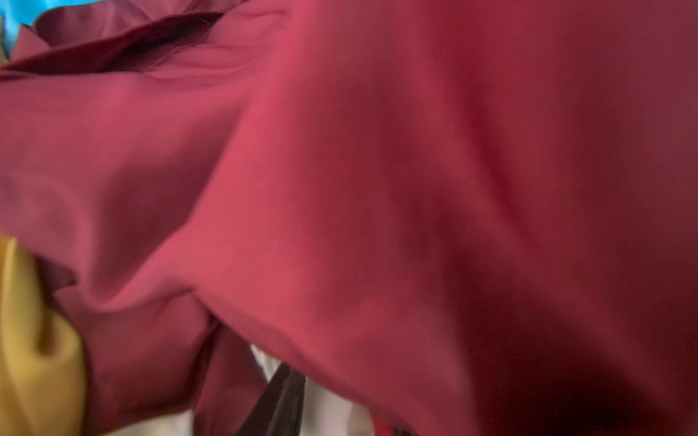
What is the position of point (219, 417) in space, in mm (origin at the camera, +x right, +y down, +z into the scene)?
(-48, 72, 92)

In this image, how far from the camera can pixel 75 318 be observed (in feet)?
0.298

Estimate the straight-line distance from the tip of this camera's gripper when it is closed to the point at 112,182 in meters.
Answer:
0.087

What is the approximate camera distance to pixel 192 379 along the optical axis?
0.307ft

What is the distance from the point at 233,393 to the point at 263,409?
45 millimetres

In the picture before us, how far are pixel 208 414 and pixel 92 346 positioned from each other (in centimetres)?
5.0

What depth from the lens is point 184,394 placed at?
0.092m

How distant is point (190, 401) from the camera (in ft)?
0.300

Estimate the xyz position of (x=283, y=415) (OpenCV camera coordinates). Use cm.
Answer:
(-1.7, 5.1, 6.6)

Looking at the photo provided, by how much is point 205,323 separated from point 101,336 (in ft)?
0.128

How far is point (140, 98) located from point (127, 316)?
0.077m

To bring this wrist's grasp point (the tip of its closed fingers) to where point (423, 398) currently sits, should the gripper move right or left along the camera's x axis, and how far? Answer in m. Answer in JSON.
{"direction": "right", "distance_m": 0.018}

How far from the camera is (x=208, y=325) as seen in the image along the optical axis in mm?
93

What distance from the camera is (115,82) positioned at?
2.57 inches

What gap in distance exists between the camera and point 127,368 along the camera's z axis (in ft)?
0.292

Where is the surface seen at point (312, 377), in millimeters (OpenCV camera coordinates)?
(-8, 34, 55)

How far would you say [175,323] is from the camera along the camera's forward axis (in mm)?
92

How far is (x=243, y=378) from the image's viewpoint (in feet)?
0.325

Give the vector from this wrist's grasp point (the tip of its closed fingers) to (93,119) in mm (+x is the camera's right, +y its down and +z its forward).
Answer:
(-59, -72, -37)

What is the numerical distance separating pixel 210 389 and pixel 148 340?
0.029 metres

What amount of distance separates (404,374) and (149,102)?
88 mm
